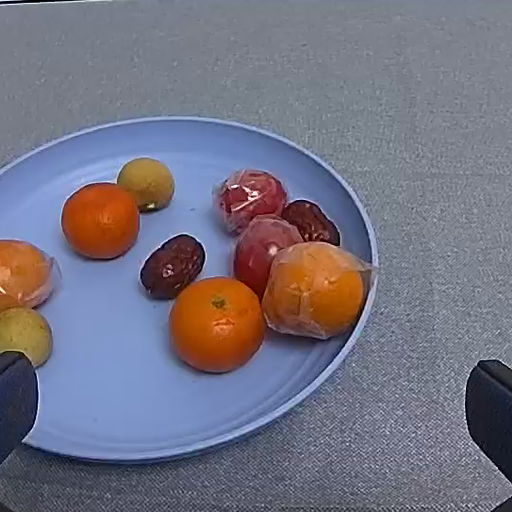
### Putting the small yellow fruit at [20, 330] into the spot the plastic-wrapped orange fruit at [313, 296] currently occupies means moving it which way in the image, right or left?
right

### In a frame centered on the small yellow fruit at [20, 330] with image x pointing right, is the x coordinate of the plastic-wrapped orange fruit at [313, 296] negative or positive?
positive

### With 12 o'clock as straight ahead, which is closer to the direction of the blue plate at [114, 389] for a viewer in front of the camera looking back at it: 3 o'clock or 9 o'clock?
3 o'clock

